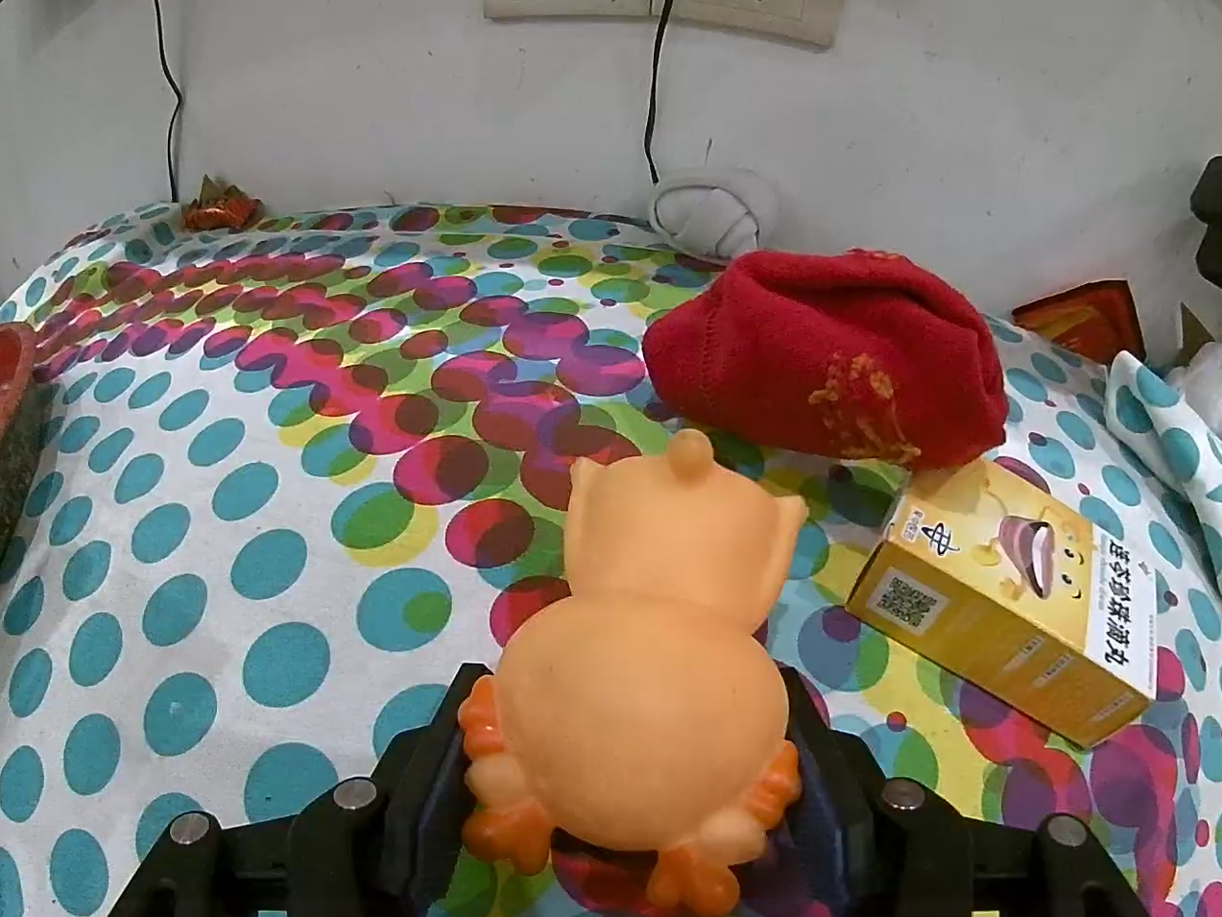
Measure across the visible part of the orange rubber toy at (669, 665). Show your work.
Physical span ~ 4.5 cm
Endpoints: (518, 628), (786, 695)
Span in the image = sqrt((786 - 518)**2 + (695 - 628)**2) = 276 px
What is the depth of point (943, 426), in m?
0.118
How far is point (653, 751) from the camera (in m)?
0.081
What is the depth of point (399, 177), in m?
0.288
